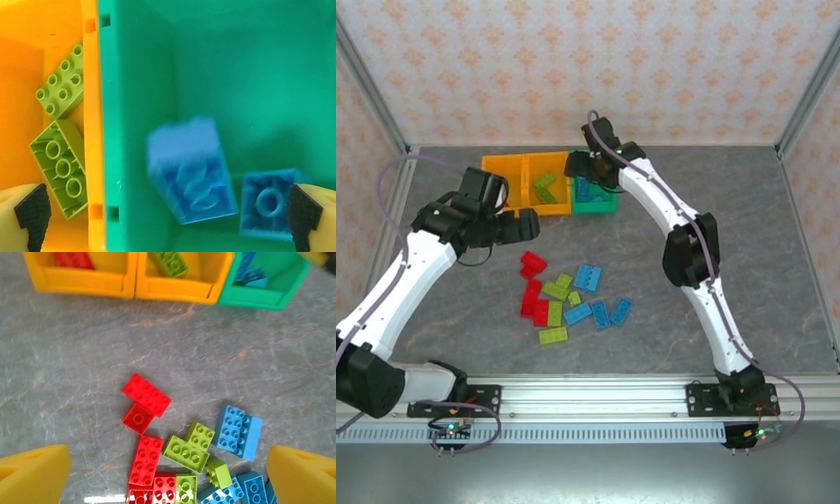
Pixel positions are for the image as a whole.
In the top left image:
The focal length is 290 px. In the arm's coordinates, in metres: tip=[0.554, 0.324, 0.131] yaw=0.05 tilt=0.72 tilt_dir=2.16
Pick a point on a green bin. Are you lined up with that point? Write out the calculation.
Green bin: pixel (253, 7)
Going straight down, the gripper lands at: (213, 174)
Offset right in the image: about 0.018 m
Offset up in the image: about 0.099 m
Image right, in the arm's axes = (cos(yaw), sin(yaw)) = (cos(0.05), sin(0.05)) = (0.999, 0.050)
Image up, in the arm's axes = (-sin(yaw), cos(yaw)) = (-0.050, 0.999)
Move = offset right * image right + offset up * image up = 0.018 * (0.999, 0.050) + 0.099 * (-0.050, 0.999) = (0.013, 0.100) m
New position = tip + move = (0.554, 0.324) + (0.013, 0.100) = (0.567, 0.424) m
Distance to move = sqrt(0.013^2 + 0.100^2) = 0.101 m
Lined up (within 0.02 m)? 0.101 >= 0.02, so no
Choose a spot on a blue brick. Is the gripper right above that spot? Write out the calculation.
Blue brick: pixel (190, 168)
Going straight down, the gripper lands at: (213, 174)
Offset right in the image: about -0.010 m
Offset up in the image: about 0.003 m
Image right, in the arm's axes = (cos(yaw), sin(yaw)) = (cos(0.05), sin(0.05)) = (0.999, 0.050)
Image up, in the arm's axes = (-sin(yaw), cos(yaw)) = (-0.050, 0.999)
Move = offset right * image right + offset up * image up = -0.010 * (0.999, 0.050) + 0.003 * (-0.050, 0.999) = (-0.010, 0.002) m
New position = tip + move = (0.554, 0.324) + (-0.010, 0.002) = (0.544, 0.326) m
Distance to move = sqrt((-0.010)^2 + 0.002^2) = 0.010 m
Lined up (within 0.02 m)? 0.010 < 0.02, so yes
